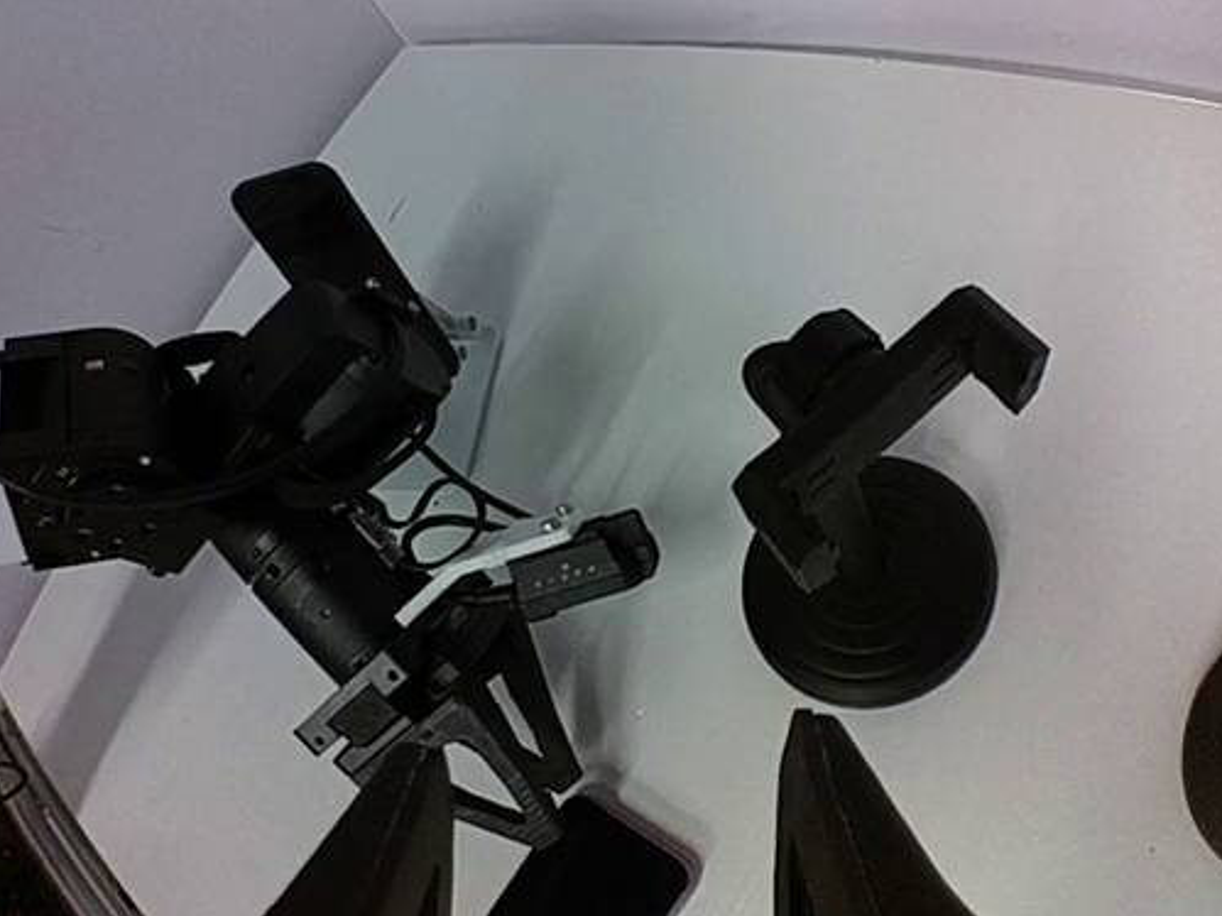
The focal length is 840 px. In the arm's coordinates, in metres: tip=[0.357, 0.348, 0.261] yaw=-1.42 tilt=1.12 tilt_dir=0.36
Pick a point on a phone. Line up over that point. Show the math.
Phone: pixel (611, 882)
Spot straight below the gripper: (853, 825)
Gap right in the picture: about -0.103 m
Gap up in the picture: about -0.017 m
Picture right, in the arm's axes = (cos(yaw), sin(yaw)) = (cos(-1.42), sin(-1.42)) = (0.150, -0.989)
Picture up, in the arm's axes = (-sin(yaw), cos(yaw)) = (0.989, 0.150)
Move = gap right * picture right + gap up * picture up = -0.103 * (0.150, -0.989) + (-0.017) * (0.989, 0.150) = (-0.032, 0.099) m
Goal = tip + move = (0.357, 0.348) + (-0.032, 0.099) = (0.325, 0.447) m
Length of the move = sqrt((-0.032)^2 + 0.099^2) = 0.104 m
Lined up to begin with (within 0.02 m)? 0.104 >= 0.02, so no
